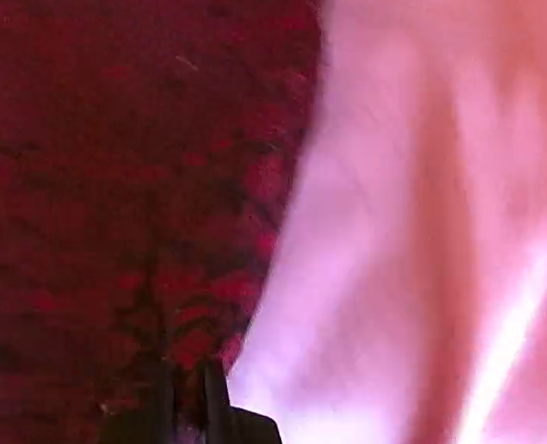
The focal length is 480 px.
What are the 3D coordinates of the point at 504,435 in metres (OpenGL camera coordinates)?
(0.093, -0.078, -0.156)

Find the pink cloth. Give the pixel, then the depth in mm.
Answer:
[529,225], 190 mm

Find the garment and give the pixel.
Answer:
[44, 147]

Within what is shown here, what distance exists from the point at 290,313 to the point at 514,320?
9.3cm

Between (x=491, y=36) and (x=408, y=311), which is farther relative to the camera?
(x=491, y=36)

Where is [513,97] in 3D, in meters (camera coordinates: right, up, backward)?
(0.128, 0.066, -0.223)

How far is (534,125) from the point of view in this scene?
0.21 m

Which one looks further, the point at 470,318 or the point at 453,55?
the point at 453,55

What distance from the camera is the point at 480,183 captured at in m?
0.20

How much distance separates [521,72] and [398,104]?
3.23 inches

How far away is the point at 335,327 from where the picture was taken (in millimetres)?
180

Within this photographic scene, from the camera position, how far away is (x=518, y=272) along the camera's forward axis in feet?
0.60

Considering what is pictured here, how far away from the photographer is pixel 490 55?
237 mm

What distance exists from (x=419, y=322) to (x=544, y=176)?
9.7 cm

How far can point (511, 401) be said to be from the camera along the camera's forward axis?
0.530 feet

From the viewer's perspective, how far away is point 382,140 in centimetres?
21.6

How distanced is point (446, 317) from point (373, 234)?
45 millimetres

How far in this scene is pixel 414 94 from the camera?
0.744 feet
